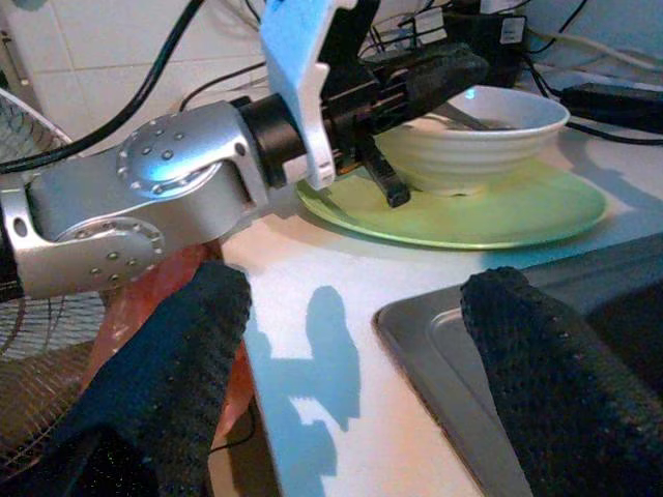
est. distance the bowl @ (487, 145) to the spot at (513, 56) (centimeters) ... 46
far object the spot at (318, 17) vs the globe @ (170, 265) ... No globe in view
